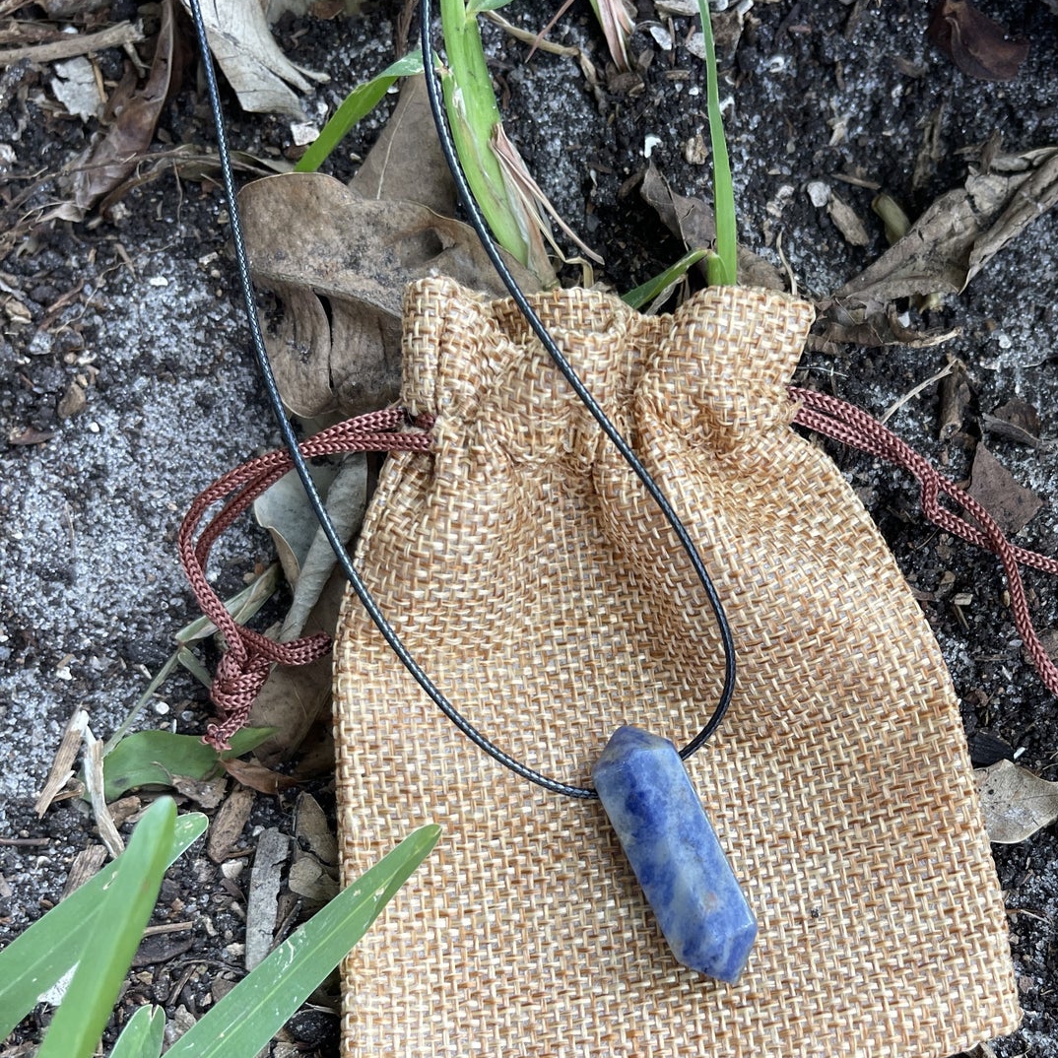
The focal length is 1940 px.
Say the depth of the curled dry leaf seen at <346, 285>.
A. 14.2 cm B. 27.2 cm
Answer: B. 27.2 cm
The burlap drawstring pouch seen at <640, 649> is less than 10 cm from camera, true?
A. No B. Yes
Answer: A. No
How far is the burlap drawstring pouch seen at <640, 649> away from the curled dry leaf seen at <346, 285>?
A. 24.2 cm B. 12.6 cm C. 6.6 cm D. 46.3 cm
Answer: C. 6.6 cm
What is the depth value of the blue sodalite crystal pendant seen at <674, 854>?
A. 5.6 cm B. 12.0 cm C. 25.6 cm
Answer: C. 25.6 cm
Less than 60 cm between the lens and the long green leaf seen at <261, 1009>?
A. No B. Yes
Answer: B. Yes
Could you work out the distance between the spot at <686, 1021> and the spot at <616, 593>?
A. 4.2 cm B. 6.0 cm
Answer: B. 6.0 cm
